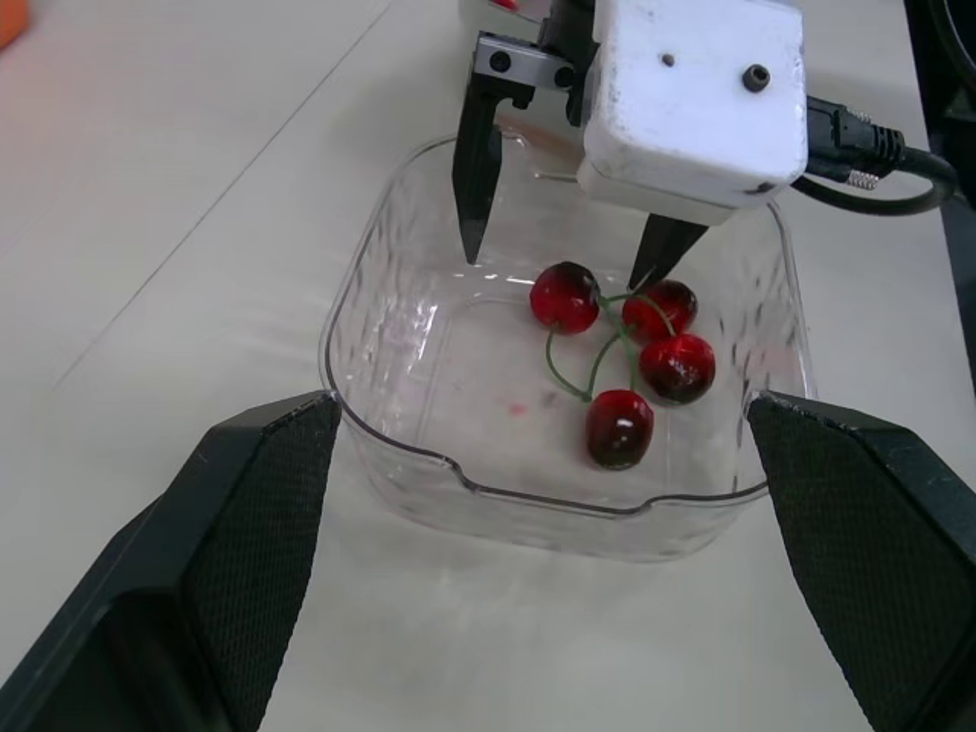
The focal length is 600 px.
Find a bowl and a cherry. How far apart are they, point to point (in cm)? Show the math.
Bowl: pixel (462, 420), depth ≈ 25.5 cm
Cherry: pixel (565, 296), depth ≈ 26.8 cm
Gap across the image ≈ 7.0 cm
Depth gap = 26.8 - 25.5 = 1.3 cm
Total distance = √(gap across the image² + depth gap²) = √(7.0² + 1.3²) = 7.1 cm
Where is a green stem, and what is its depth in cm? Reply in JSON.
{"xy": [577, 392], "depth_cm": 26.4}
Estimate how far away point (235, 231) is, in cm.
31.3
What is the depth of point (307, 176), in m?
0.34
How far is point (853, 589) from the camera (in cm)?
7.3
